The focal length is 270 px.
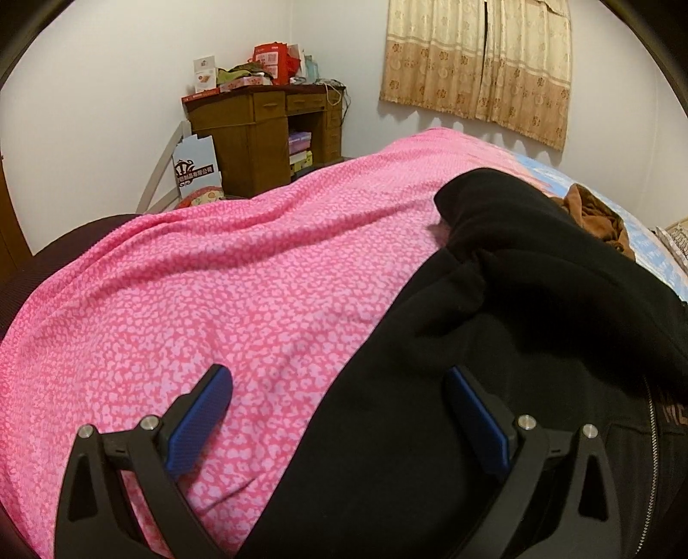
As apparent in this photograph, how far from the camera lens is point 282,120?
4.149 ft

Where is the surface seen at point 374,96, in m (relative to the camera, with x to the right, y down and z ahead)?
(0.304, -1.571, 1.671)

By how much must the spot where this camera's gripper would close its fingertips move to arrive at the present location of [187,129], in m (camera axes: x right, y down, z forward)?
(-0.935, -1.048, 1.076)

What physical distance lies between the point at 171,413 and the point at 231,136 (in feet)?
5.028

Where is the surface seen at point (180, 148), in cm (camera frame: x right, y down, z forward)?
(-94.3, -86.3, 119.7)

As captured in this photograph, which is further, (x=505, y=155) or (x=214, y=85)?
(x=214, y=85)

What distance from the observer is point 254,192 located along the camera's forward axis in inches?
53.70

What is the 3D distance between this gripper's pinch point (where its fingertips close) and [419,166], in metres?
0.373

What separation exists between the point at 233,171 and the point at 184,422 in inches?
61.82

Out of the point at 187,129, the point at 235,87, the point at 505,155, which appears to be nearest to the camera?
the point at 505,155

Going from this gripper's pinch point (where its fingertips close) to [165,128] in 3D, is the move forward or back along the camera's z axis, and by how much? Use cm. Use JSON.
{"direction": "forward", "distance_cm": 95.7}

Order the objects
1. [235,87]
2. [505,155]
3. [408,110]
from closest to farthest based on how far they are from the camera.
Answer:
[505,155]
[235,87]
[408,110]

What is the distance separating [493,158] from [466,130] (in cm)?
134.8

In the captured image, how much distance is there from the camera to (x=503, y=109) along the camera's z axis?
1.244 m

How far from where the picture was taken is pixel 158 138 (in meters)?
1.076

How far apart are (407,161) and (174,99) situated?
62.06 inches

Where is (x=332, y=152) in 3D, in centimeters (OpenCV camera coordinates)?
(-4.0, -112.3, 191.6)

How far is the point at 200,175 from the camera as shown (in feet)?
4.318

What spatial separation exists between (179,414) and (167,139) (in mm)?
1730

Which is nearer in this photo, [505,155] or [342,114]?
[505,155]

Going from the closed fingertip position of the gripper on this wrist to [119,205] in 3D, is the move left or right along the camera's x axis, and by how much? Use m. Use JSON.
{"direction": "left", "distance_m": 1.195}

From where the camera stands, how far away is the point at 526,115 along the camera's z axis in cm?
117.5

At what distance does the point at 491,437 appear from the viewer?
66 mm

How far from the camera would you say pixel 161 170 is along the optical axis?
1198mm

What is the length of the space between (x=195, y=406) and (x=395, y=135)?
2.247 m

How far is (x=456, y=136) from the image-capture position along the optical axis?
0.823 meters
